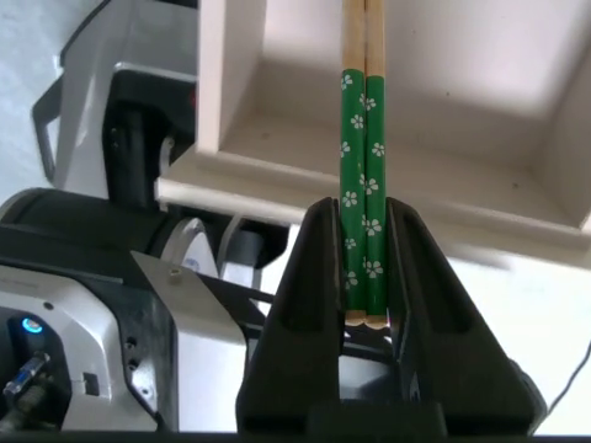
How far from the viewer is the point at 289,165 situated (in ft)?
1.16

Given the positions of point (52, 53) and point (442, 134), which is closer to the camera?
point (442, 134)

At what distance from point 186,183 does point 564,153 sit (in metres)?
0.36

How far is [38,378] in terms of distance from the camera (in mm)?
352

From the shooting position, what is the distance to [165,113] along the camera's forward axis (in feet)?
2.11

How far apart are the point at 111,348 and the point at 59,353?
0.05 m

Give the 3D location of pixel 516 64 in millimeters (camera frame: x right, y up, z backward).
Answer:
(227, 162, -393)

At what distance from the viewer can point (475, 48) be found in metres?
0.39

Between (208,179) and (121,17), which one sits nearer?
(208,179)

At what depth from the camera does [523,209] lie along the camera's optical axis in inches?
13.61

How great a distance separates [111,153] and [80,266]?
44.3 centimetres

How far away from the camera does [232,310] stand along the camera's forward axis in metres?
0.31

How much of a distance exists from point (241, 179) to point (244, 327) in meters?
0.13

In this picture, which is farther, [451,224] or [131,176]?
[131,176]

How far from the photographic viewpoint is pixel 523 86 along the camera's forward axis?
15.84 inches

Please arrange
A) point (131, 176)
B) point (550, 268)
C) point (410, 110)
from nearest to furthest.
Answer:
point (550, 268) < point (410, 110) < point (131, 176)

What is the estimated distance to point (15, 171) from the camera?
3.588ft

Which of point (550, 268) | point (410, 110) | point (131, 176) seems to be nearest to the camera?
point (550, 268)

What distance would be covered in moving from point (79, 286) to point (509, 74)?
44.2 centimetres

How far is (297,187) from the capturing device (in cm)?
34.9

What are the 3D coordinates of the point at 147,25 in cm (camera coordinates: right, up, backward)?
(-19.9, 26.6, -55.9)

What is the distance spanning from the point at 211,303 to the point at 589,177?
33.6cm

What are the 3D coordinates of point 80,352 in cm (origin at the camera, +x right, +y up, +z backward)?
(-16.4, -10.1, -32.2)
